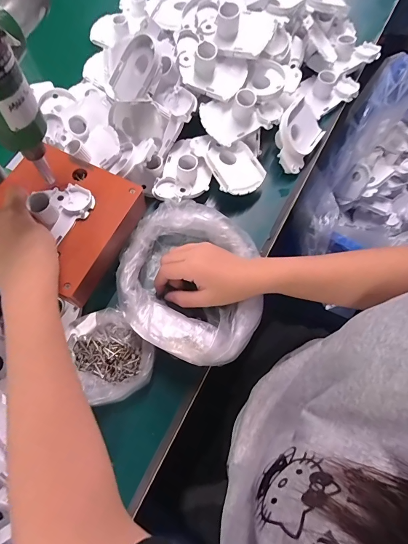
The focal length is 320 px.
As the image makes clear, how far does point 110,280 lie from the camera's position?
1.249 ft

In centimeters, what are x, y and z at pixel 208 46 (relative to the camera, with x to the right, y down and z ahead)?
(0.3, -28.1, 41.9)

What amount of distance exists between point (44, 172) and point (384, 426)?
1.206 ft

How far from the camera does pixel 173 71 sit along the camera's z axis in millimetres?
438

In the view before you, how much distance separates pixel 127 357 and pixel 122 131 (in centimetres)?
30.2

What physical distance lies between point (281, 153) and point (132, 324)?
29.9cm

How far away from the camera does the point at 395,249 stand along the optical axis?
394 mm

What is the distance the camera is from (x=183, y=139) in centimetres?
44.9

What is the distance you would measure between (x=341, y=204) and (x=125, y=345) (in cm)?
69.2

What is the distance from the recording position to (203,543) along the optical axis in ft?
1.489

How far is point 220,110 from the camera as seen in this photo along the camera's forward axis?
1.458 ft

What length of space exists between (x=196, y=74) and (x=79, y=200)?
23.3 cm

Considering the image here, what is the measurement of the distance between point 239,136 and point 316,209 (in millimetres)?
247

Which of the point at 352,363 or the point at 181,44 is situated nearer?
the point at 352,363

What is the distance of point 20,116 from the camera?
232mm

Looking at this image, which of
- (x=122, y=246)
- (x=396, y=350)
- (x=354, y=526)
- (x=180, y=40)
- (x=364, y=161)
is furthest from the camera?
(x=364, y=161)

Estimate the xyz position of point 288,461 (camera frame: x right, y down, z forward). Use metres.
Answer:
(0.063, 0.145, 0.246)

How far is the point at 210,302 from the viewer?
366 millimetres

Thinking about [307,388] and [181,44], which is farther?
[181,44]

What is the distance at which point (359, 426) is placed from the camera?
0.259m

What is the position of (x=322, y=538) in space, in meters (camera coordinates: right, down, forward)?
(0.067, 0.153, 0.185)

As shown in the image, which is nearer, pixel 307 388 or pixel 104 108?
pixel 307 388

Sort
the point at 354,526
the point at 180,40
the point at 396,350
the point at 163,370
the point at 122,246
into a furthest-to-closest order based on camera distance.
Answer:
the point at 180,40, the point at 122,246, the point at 163,370, the point at 396,350, the point at 354,526
